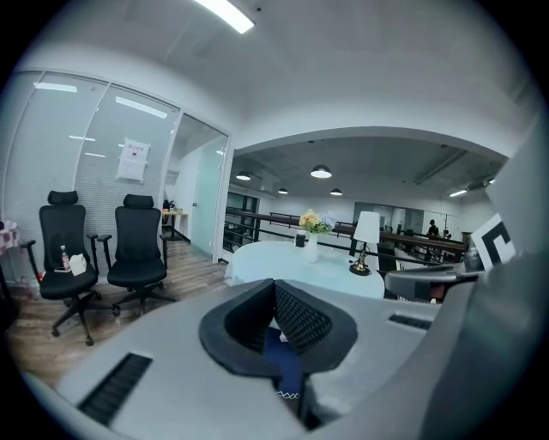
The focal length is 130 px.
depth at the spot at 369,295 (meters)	0.45
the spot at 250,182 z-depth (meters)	5.53
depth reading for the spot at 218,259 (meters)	2.27
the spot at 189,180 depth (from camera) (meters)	3.03
